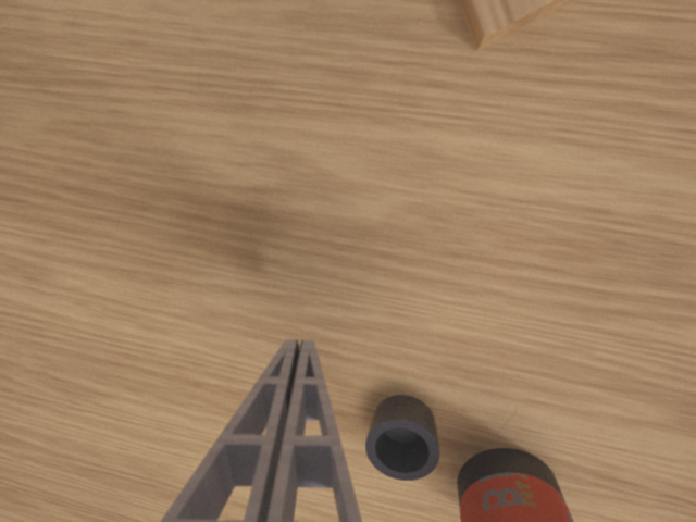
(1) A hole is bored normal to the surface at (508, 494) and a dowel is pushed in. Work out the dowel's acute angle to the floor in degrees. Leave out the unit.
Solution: 0
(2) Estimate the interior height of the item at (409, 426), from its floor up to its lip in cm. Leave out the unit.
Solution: 1.7
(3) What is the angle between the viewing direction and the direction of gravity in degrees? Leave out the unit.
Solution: 19
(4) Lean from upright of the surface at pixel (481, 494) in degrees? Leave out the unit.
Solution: 0
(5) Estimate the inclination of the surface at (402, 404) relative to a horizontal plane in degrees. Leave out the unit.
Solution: 85
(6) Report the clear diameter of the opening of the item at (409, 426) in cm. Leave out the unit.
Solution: 2.4
